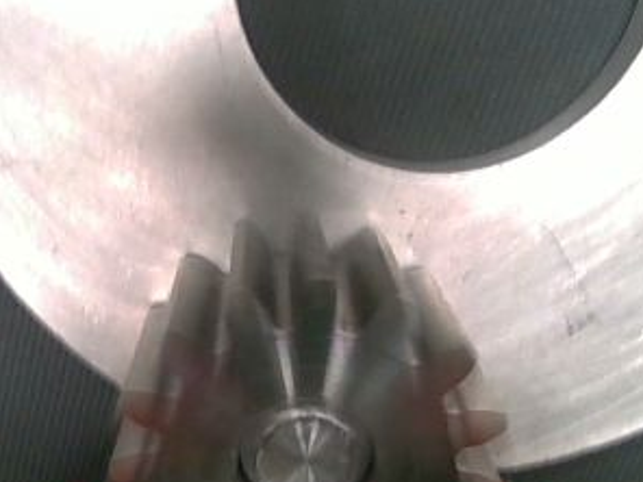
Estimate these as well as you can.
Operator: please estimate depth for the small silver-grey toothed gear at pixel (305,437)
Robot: 8.5 cm
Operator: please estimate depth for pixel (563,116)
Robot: 11.4 cm
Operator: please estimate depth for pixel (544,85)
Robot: 11.4 cm
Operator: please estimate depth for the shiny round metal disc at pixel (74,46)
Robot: 10.3 cm
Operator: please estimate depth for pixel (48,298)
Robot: 11.1 cm
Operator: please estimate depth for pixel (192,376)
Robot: 8.2 cm
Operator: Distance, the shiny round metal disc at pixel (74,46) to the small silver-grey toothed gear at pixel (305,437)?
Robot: 5.5 cm
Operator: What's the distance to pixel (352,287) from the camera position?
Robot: 9.4 cm
